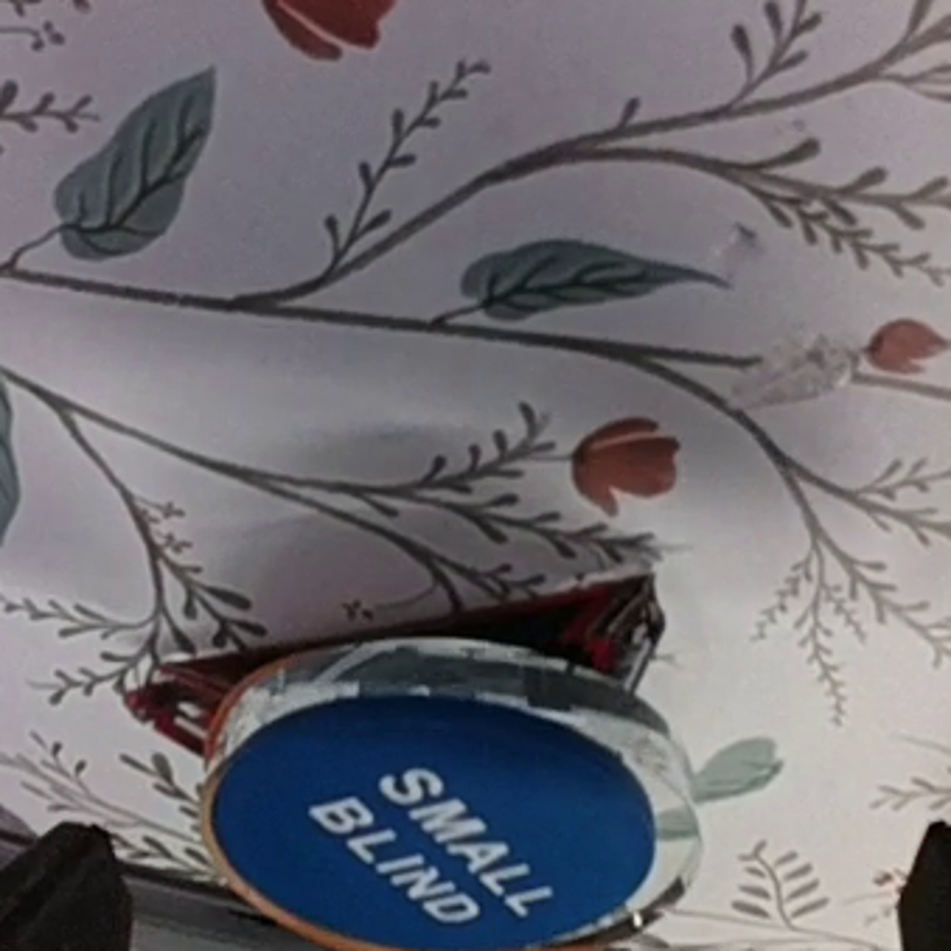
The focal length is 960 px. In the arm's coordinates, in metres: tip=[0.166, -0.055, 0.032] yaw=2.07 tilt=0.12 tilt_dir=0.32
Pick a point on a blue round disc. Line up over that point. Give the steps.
Blue round disc: pixel (422, 823)
Going straight down, the gripper lands at: (515, 868)
Gap right in the image ≈ -0.009 m
Gap up in the image ≈ 0.008 m
Image right, in the arm's axes = (cos(yaw), sin(yaw)) = (cos(2.07), sin(2.07)) = (-0.479, 0.878)
Image up, in the arm's axes = (-sin(yaw), cos(yaw)) = (-0.878, -0.479)
Move = gap right · image right + gap up · image up = -0.009 · (-0.479, 0.878) + 0.008 · (-0.878, -0.479) = (-0.003, -0.012) m
Goal = tip + move = (0.166, -0.055) + (-0.003, -0.012) = (0.163, -0.067) m
Distance to move = √((-0.003)² + (-0.012)²) = 0.012 m
Already lined up (within 0.02 m)? 0.012 < 0.02, so yes
